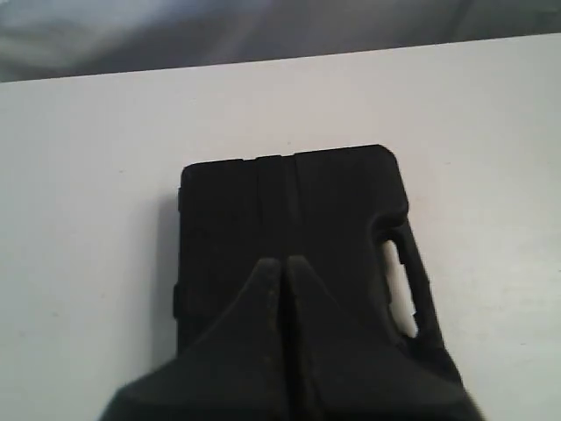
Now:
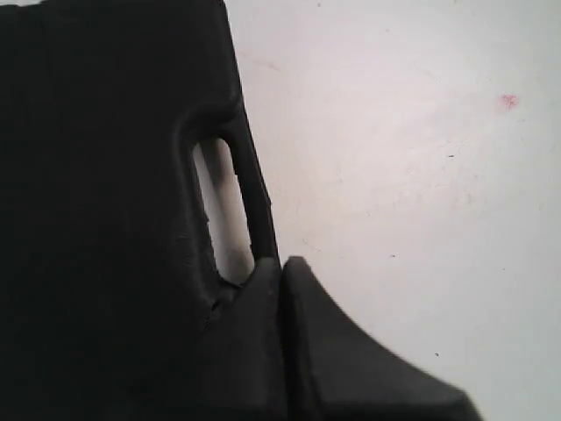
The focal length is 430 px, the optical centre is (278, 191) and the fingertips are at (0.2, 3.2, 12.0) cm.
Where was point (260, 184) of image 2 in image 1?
[421, 267]
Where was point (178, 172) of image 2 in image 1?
[371, 251]
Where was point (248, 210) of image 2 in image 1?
[413, 287]
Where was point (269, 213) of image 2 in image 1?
[429, 289]
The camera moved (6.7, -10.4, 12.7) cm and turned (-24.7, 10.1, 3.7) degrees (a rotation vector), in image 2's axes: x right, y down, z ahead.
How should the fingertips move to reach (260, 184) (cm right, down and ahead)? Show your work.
In image 1: (421, 267)
Lens distortion: small
Corrected for the turn = (421, 267) rotated by (24.7, -10.1, -3.7) degrees = (340, 72)
Parallax in y = 72 - 184 = -112 px
Pixels from centre = 72 - 191 = -119 px
Depth = (focal length * move down - pixels from centre * move ahead) / parallax = (430 * (-10.4) - (-119) * 12.7) / (-112) = (-4472 - (-1511.3)) / (-112) = -2960.7 / (-112) = 26.4 cm
Right of the camera = (x - centre x) * depth / focal length = (260 - 278) * 26.4 / 430 = -1.1 cm
Down from the camera = (y - centre y) * depth / focal length = (184 - 191) * 26.4 / 430 = -0.4 cm
From the fingertips = (right, down, depth) - fingertips = (-1.1, -0.4, 26.4) - (0.2, 3.2, 12.0) = (-1.3, -3.6, 14.4) cm
If I closed now, would that point be between the fingertips? no
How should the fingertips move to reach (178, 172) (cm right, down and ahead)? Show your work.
In image 1: (371, 251)
Lens distortion: small
Corrected for the turn = (371, 251) rotated by (24.7, -10.1, -3.7) degrees = (292, 58)
Parallax in x = 292 - 178 = 114 px
Pixels from centre = 292 - 278 = 14 px
Depth = (focal length * move right - pixels from centre * move ahead) / parallax = (430 * 6.7 - 14 * 12.7) / 114 = (2881 - 177.8) / 114 = 2703.2 / 114 = 23.7 cm
Right of the camera = (x - centre x) * depth / focal length = (178 - 278) * 23.7 / 430 = -5.5 cm
Down from the camera = (y - centre y) * depth / focal length = (172 - 191) * 23.7 / 430 = -1.0 cm
From the fingertips = (right, down, depth) - fingertips = (-5.5, -1.0, 23.7) - (0.2, 3.2, 12.0) = (-5.7, -4.2, 11.7) cm
If I closed now, would that point be between the fingertips? no
